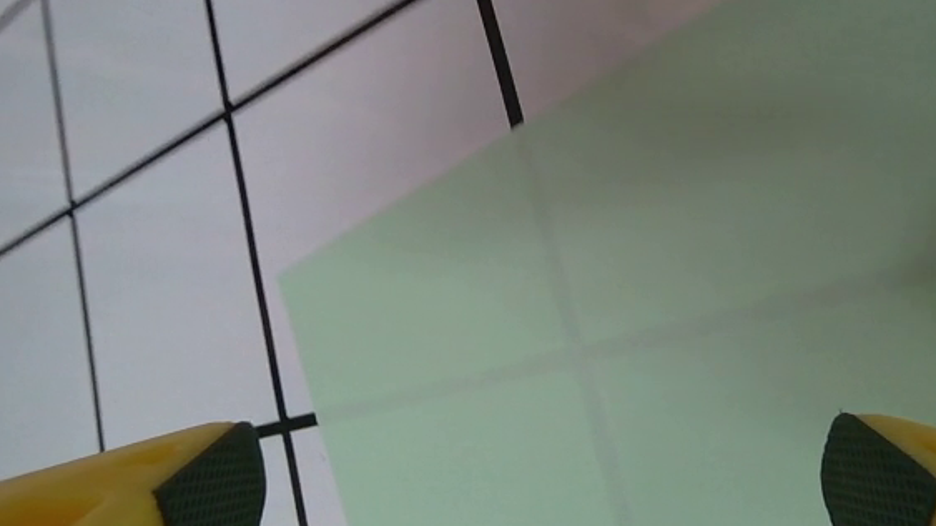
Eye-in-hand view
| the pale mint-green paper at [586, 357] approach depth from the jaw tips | 48 millimetres. |
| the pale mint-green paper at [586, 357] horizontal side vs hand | Right. |
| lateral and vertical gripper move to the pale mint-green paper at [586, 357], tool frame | Right by 11 millimetres and down by 22 millimetres. |
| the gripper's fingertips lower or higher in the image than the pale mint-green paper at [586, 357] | Lower. |
